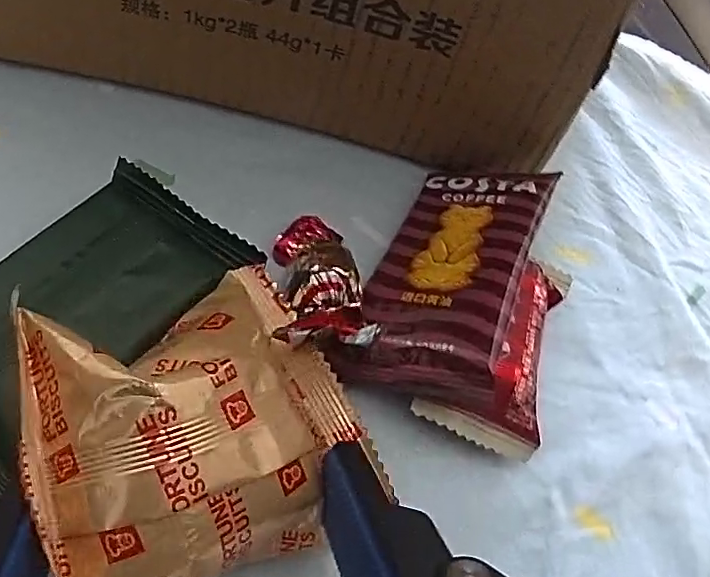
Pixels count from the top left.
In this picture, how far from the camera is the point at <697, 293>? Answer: approximately 21.8 cm
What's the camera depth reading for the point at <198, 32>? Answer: approximately 17.7 cm
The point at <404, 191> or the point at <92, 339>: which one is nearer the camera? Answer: the point at <92, 339>
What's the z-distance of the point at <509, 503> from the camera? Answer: approximately 14.7 cm
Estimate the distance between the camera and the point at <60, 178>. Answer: approximately 16.8 cm
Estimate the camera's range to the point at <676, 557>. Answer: approximately 15.0 cm
